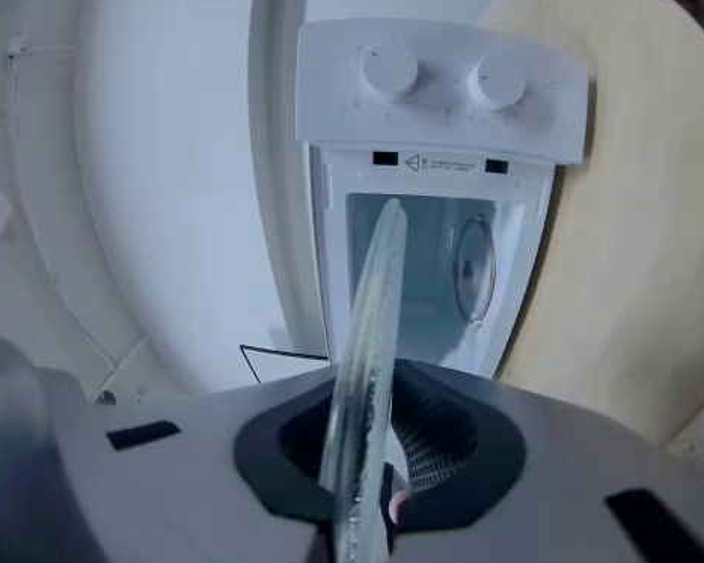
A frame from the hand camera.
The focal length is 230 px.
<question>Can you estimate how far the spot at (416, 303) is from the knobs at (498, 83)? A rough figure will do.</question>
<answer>0.47 meters</answer>
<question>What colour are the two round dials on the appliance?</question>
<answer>White</answer>
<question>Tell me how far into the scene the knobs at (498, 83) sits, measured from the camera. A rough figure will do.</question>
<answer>0.10 meters</answer>
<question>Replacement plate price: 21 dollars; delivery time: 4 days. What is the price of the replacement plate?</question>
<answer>The replacement plate costs 21 dollars.</answer>
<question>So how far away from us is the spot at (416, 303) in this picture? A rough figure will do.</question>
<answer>0.53 meters</answer>
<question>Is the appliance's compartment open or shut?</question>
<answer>The compartment is open, with its inside in view.</answer>
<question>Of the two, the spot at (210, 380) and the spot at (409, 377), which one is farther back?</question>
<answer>the spot at (210, 380)</answer>
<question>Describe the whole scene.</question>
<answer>A wide-angle wrist or gripper camera looks toward a white appliance with two round dials and an exposed inner compartment. A clear, glass-like piece seen edge-on rises through the dark opening of a grey gripper in the foreground. There is a pale wood-toned surface on the right and a smooth white surface on the left.</answer>
